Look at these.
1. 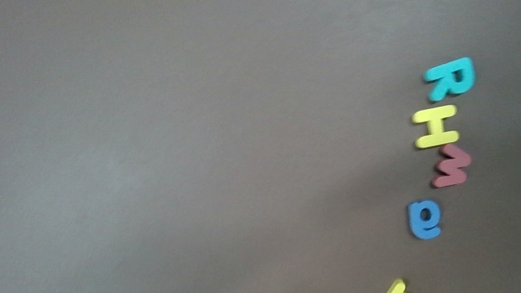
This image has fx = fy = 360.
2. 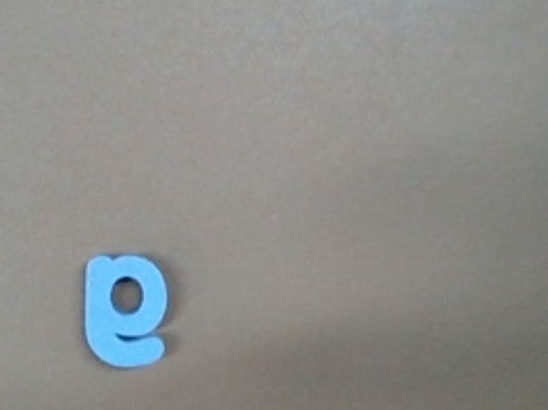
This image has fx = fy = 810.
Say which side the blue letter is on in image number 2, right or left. left
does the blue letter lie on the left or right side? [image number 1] right
